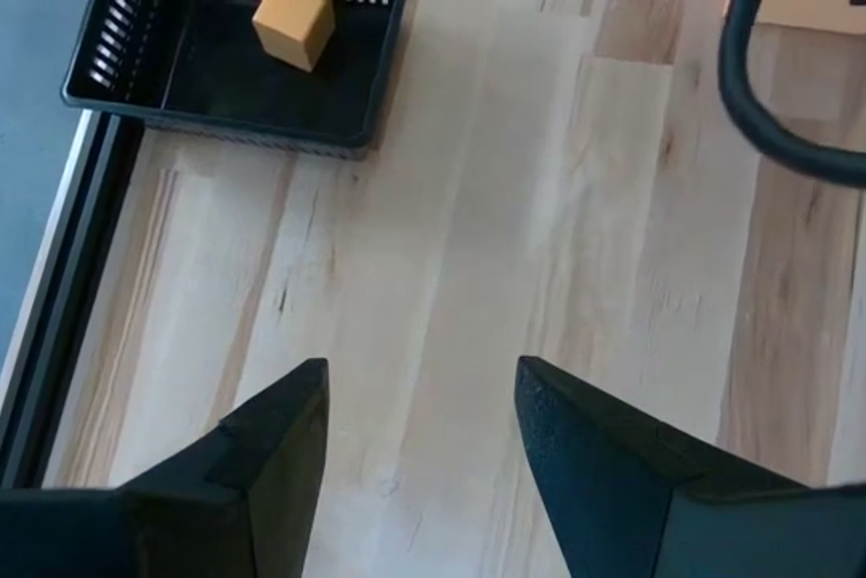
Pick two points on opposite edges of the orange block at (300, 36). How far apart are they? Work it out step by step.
Physical size ~ 3.8 cm
Opposite edges: (258, 36), (331, 36)
Size in the image = 331 - 258 = 73 px
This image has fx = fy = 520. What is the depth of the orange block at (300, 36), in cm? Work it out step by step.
Depth = focal length * physical size / size in the image = 520 * 3.8 / 73 = 27.1 cm
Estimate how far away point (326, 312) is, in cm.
26.4
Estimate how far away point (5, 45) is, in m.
1.25
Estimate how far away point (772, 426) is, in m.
0.22
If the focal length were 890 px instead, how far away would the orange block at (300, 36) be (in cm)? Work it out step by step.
Depth = focal length * physical size / size in the image = 890 * 3.8 / 73 = 46.3 cm
